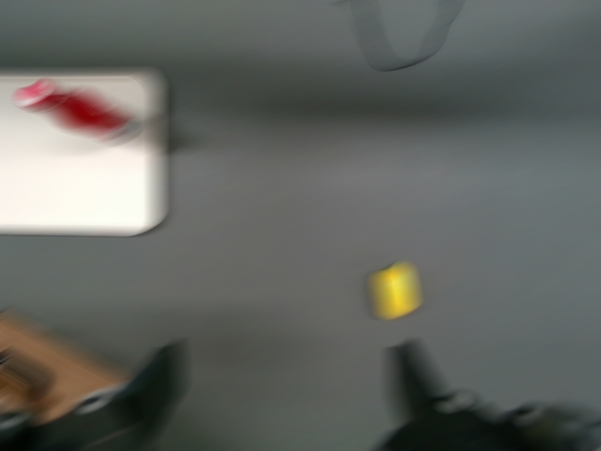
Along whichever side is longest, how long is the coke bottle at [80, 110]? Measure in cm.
17 cm.
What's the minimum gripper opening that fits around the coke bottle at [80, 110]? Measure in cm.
5 cm.
